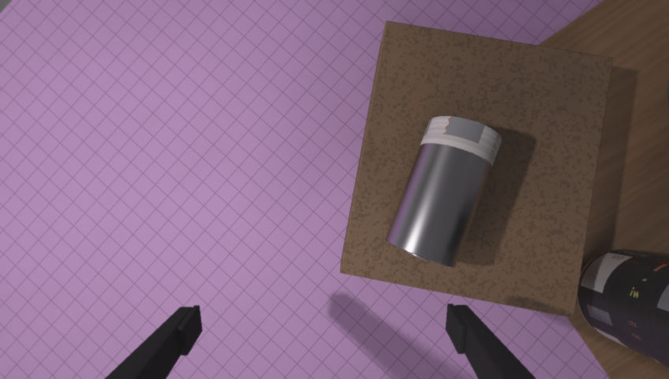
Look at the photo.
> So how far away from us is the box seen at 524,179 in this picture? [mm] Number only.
164
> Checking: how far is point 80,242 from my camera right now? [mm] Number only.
207
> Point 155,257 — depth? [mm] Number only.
205
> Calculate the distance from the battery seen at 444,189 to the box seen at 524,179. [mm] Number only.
61
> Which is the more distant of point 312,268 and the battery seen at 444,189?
point 312,268
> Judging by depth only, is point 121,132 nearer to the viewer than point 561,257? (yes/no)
no
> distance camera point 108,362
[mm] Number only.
203
